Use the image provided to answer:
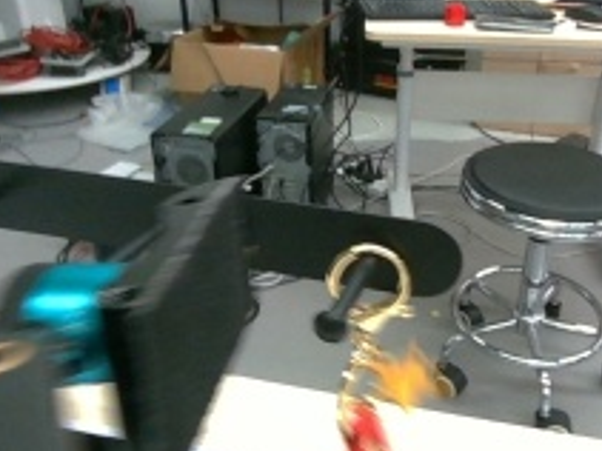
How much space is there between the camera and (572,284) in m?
1.29

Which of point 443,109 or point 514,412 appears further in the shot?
point 443,109

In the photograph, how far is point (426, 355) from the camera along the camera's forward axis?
1.34 m

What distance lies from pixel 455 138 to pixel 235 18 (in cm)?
139.0

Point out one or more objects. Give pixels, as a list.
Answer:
- peg (338, 312)
- gold clasp ring (366, 275)

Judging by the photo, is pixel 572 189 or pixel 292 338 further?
pixel 292 338

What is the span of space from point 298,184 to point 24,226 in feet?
4.92

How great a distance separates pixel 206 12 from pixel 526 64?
5.988 ft

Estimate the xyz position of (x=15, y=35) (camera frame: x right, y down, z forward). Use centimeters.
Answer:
(-117.7, -79.9, 274.9)

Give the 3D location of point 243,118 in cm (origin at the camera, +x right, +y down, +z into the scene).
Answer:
(-14.2, -27.9, 163.7)

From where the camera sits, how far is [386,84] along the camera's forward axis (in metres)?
2.77

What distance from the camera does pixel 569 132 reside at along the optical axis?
2.19 meters

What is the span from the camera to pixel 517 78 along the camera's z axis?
1.72 metres

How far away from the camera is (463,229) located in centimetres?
180.4

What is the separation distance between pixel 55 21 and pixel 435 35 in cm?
218.5

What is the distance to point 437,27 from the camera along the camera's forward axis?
1.26 metres

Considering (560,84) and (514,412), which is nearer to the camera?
(514,412)

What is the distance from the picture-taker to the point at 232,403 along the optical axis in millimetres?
402
